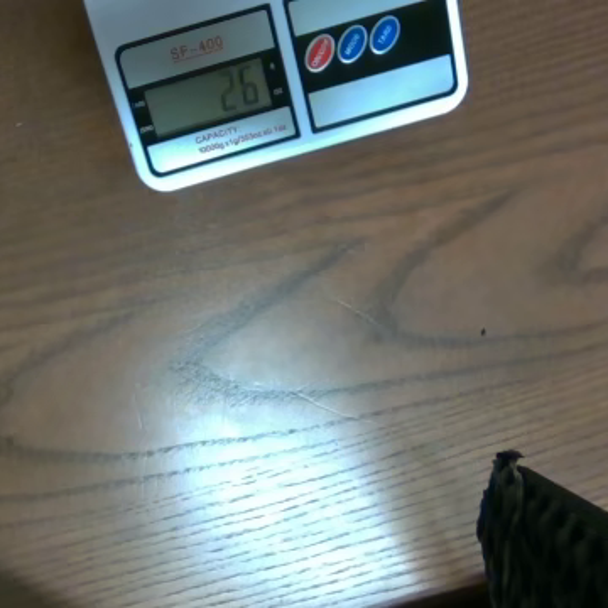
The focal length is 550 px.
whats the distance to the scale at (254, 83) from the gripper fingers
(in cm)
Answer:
The scale at (254, 83) is 18.9 centimeters away.
